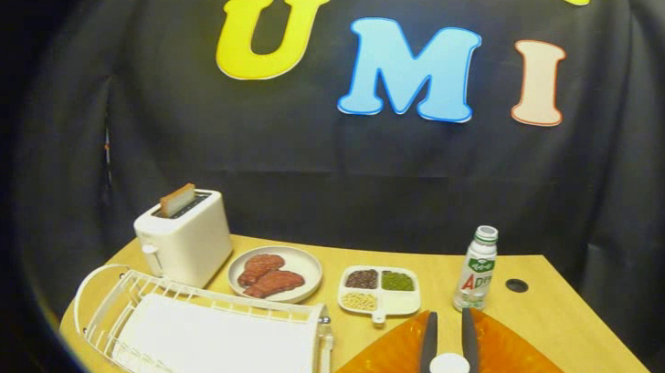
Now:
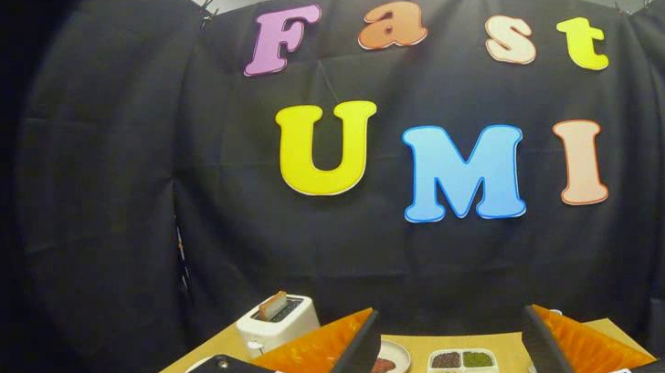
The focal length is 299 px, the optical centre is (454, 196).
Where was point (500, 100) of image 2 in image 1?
[465, 8]
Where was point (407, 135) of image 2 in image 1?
[357, 24]
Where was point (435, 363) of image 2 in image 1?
[349, 281]
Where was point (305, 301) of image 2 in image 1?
[213, 196]
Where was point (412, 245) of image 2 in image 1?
[342, 140]
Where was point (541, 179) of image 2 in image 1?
[492, 89]
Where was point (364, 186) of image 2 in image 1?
[299, 73]
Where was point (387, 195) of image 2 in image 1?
[323, 84]
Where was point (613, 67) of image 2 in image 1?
[593, 7]
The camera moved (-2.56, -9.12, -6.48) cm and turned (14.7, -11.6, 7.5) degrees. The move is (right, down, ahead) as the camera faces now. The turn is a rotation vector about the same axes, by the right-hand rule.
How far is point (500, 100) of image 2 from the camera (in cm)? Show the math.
Match in image 1: (465, 8)
Lens distortion: too large to triangulate
Estimated depth ~ 86.8 cm
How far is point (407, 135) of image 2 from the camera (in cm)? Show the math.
Match in image 1: (357, 24)
Lens distortion: too large to triangulate
Estimated depth ~ 83.3 cm
